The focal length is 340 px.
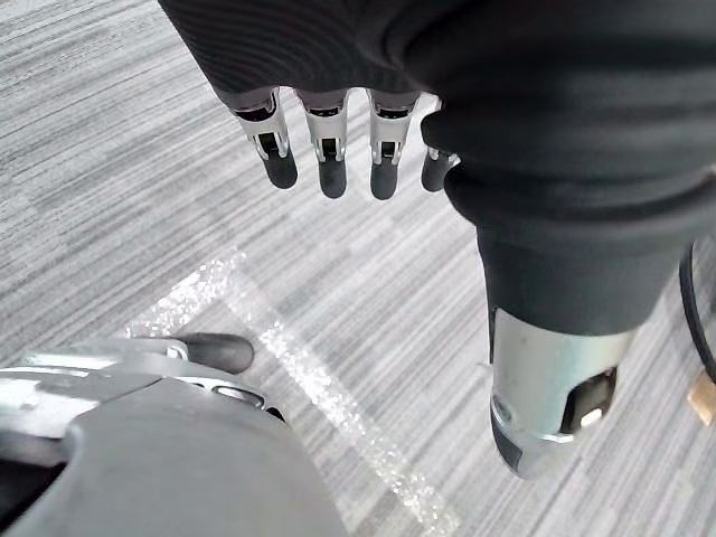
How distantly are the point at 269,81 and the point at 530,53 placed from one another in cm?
7.0

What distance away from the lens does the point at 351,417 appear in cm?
55.5

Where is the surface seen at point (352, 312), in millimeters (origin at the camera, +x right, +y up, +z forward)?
(-25, -58, 580)

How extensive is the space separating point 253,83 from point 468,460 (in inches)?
26.64

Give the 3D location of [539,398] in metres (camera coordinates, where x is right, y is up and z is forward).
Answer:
(0.041, -0.029, 0.081)

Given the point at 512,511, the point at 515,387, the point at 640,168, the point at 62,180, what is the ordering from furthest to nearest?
1. the point at 512,511
2. the point at 62,180
3. the point at 515,387
4. the point at 640,168

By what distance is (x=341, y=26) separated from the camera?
6.8 centimetres

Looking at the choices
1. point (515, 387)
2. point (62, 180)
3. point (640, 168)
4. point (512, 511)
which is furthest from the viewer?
point (512, 511)

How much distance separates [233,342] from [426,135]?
49.2 centimetres

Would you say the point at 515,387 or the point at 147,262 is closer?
the point at 515,387

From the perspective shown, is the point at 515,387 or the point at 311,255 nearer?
the point at 515,387

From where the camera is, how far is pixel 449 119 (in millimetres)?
63

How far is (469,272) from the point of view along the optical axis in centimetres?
66.4

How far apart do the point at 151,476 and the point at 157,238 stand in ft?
1.510

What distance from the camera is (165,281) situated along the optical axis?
0.497 m

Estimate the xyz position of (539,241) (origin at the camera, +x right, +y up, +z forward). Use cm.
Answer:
(3.1, 0.7, 6.1)

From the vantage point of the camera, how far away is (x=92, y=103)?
0.506 metres

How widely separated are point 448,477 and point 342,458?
0.197m

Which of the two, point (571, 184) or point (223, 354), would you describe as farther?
point (223, 354)

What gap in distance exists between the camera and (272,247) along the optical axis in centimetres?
55.3

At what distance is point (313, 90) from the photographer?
9.2 cm

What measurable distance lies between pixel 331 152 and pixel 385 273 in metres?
0.446

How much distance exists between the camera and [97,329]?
1.517 feet
